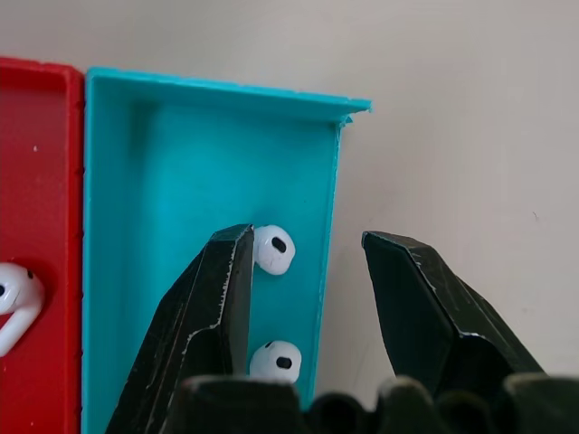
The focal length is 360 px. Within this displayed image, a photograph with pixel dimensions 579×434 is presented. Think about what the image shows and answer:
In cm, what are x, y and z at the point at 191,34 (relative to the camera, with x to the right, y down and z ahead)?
(-2.9, -5.5, 10.8)

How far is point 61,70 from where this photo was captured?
86 millimetres

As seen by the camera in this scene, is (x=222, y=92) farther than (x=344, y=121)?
No

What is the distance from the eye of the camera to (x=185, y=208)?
119 mm

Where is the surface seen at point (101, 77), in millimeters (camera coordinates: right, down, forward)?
(-44, -33, 84)

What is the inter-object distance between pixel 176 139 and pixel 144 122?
11 millimetres

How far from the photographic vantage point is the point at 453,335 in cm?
6.2

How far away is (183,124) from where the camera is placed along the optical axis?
0.115m

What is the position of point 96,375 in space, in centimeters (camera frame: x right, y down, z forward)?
(-5.7, 4.8, 10.4)

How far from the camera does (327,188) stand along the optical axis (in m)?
0.120

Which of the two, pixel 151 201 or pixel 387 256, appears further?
pixel 151 201

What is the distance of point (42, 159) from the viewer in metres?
0.109

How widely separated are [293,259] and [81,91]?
0.078 m

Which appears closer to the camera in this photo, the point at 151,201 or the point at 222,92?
the point at 222,92

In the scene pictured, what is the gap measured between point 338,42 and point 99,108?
7.4 centimetres

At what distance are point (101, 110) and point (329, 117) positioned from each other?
0.211ft

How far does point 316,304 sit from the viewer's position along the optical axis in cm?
12.1

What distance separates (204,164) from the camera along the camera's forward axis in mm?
118

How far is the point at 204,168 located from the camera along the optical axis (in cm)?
11.8

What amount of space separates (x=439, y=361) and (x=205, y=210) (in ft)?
0.270

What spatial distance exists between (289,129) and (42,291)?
96mm
